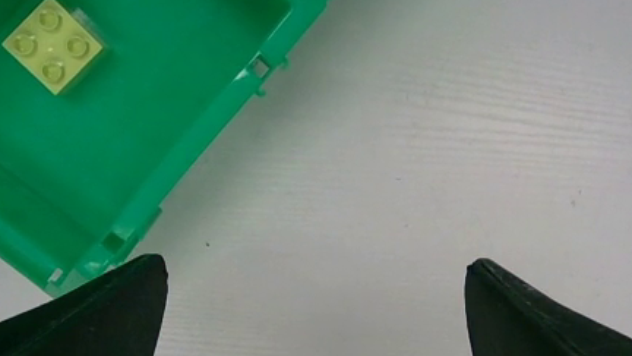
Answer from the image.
Operator: Looking through the wrist camera, on which side of the gripper would you find the pale yellow-green lego @ (50, 44): right or left?
Robot: left
Operator: In the camera image, with column numbers increasing rightward, does the pale yellow-green lego @ (50, 44) have a larger or smaller column number than the gripper?
Robot: smaller
